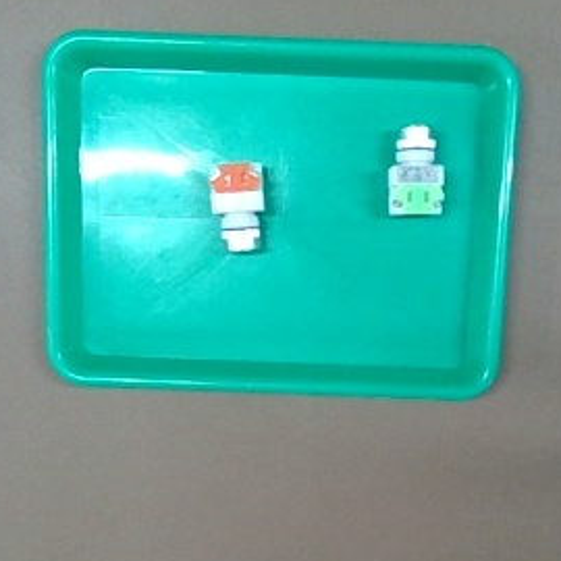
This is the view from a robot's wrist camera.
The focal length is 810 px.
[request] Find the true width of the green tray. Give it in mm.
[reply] 336 mm
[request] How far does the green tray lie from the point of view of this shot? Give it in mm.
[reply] 617 mm
